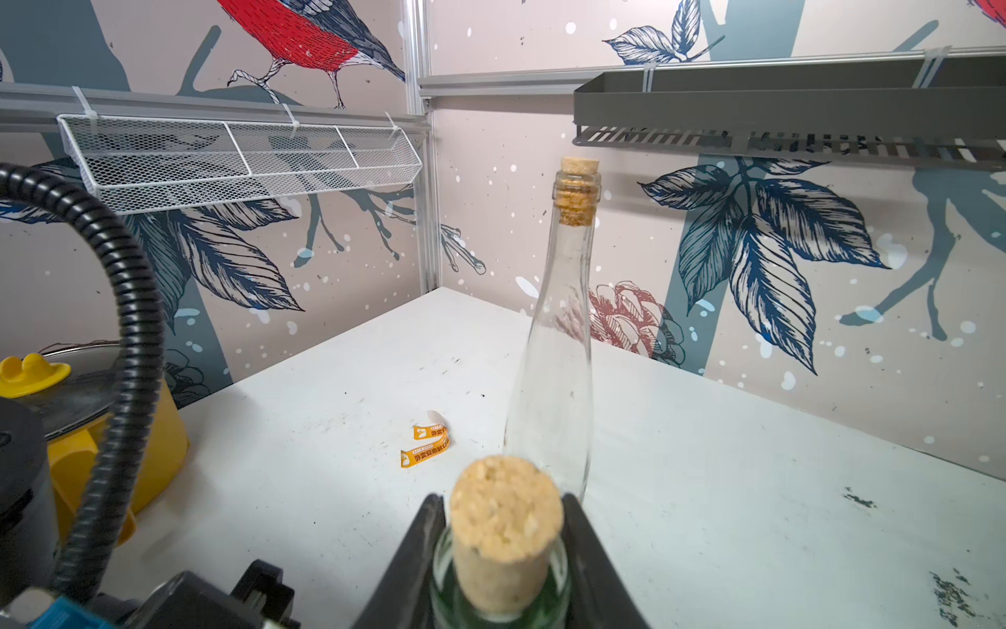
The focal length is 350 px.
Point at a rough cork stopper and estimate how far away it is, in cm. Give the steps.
Position in the image: (578, 188)
Opposite edges: (555, 188), (598, 195)
Apparent size = sqrt((598 - 555)^2 + (195 - 188)^2) = 44 px
Real size: about 2.6 cm
Depth = focal length * real size / apparent size = 350 * 2.6 / 44 = 20.7 cm
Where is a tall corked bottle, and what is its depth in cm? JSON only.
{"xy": [550, 418], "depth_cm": 25.4}
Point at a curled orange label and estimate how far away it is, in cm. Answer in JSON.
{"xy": [417, 455], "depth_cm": 43.3}
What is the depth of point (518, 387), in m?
0.267
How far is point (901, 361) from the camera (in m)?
0.478
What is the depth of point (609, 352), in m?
0.652
